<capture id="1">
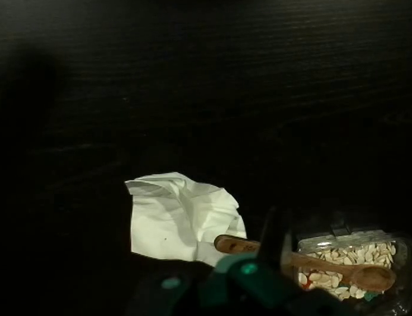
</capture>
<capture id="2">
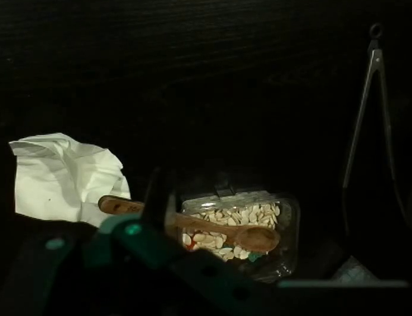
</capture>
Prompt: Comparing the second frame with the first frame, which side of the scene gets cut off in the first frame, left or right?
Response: Right.

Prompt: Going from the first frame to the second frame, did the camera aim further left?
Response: No.

